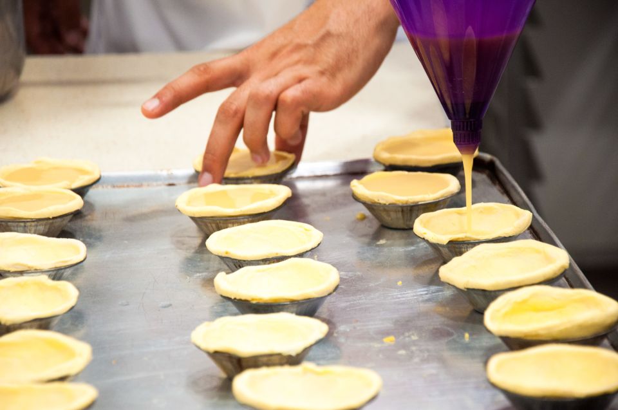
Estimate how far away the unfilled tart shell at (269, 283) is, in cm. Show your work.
Edge pixels: (215, 289), (339, 272)
Real size ≈ 7.9 cm
Apparent size = √((339 − 215)² + (289 − 272)²) = 125 px
Focal length ≈ 2210 px
Distance from the camera = focal length × real size ÷ apparent size = 2210 × 7.9 ÷ 125 = 139.7 cm
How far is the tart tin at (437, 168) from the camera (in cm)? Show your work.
Edge pixels: (384, 170), (462, 167)
Real size ≈ 5.7 cm
Apparent size = √((462 − 384)² + (170 − 167)²) = 78 px
Distance from the camera = focal length × real size ÷ apparent size = 2210 × 5.7 ÷ 78 = 161.5 cm
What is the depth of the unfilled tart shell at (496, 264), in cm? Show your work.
Edge pixels: (439, 272), (569, 259)
Real size ≈ 8.3 cm
Apparent size = √((569 − 439)² + (272 − 259)²) = 131 px
Distance from the camera = focal length × real size ÷ apparent size = 2210 × 8.3 ÷ 131 = 140.0 cm
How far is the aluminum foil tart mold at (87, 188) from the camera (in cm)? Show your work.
Edge pixels: (71, 190), (100, 176)
Real size ≈ 2.3 cm
Apparent size = √((100 − 71)² + (190 − 176)²) = 32 px
Distance from the camera = focal length × real size ÷ apparent size = 2210 × 2.3 ÷ 32 = 158.8 cm
